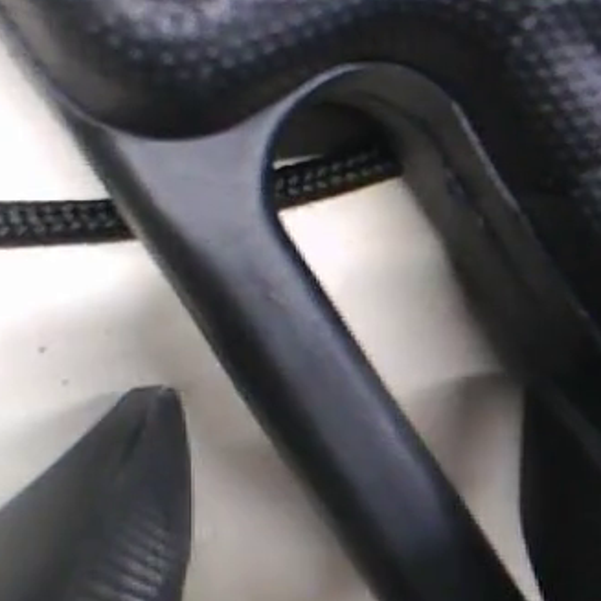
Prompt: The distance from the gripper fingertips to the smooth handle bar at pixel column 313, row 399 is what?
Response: It's 30 mm.

